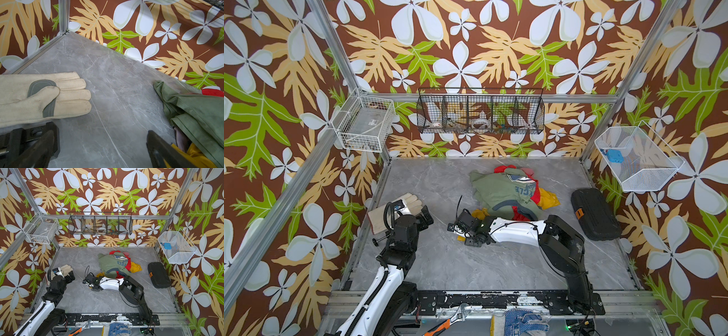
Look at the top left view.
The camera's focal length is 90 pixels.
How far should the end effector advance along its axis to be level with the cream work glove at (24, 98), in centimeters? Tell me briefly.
12.8cm.
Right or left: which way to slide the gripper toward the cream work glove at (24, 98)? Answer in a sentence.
I'm going with left.
